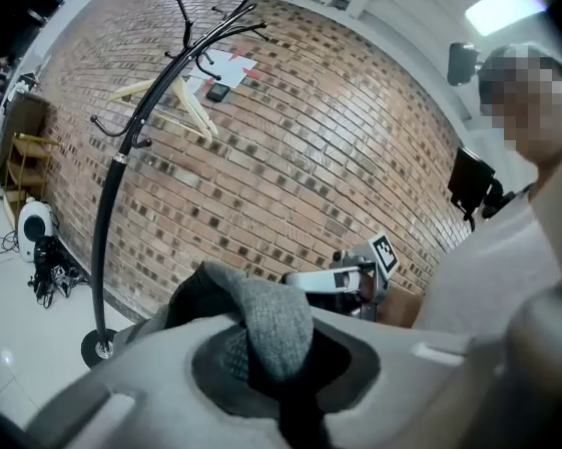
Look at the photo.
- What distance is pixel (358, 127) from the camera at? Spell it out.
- Sixty-six centimetres
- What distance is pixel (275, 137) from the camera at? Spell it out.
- Sixty-three centimetres
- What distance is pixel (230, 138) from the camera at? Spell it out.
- Sixty centimetres
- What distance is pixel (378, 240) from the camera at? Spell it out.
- Twenty-one centimetres
